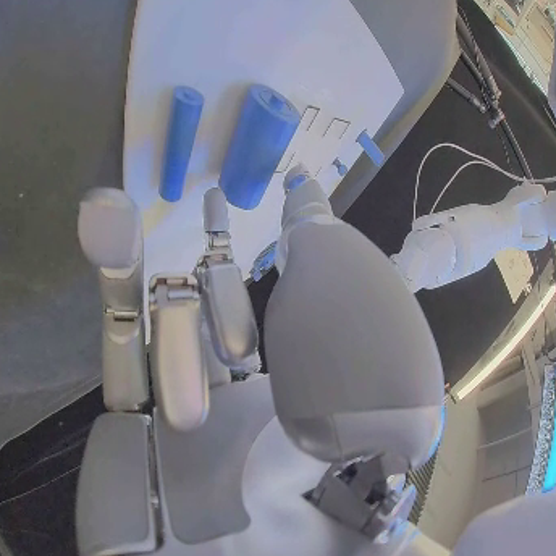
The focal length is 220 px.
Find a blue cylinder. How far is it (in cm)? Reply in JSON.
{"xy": [265, 125], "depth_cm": 10.7}
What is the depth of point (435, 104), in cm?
52.9
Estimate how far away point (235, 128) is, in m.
0.122
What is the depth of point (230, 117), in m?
0.118
